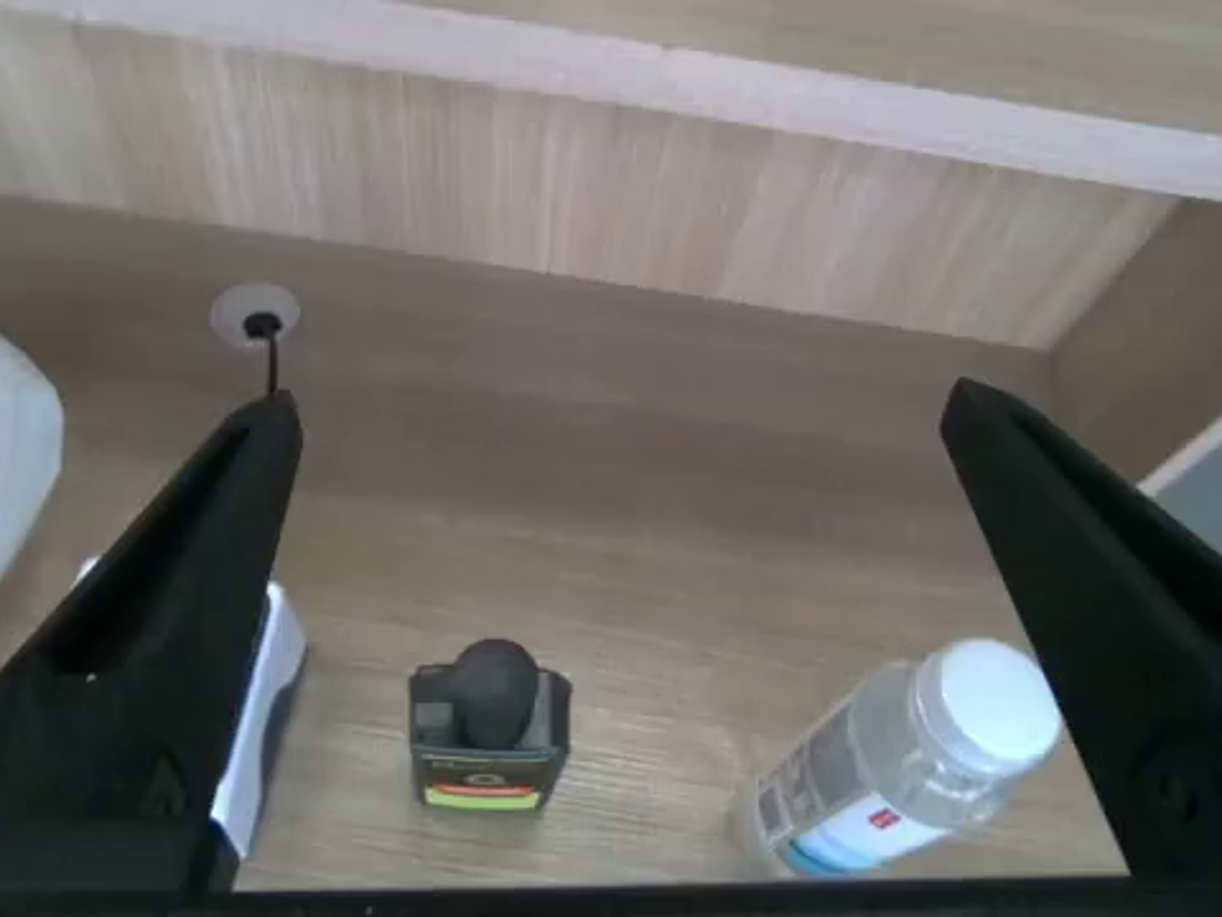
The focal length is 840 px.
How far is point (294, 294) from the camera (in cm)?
57.9
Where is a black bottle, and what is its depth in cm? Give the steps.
Position in the image: (490, 701)
Edges: (411, 724), (566, 724)
Size in the image = 566 - 411 = 155 px
Actual size ≈ 5.9 cm
Depth = focal length * actual size / size in the image = 840 * 5.9 / 155 = 32.0 cm
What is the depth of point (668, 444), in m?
0.54
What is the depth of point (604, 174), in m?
0.54
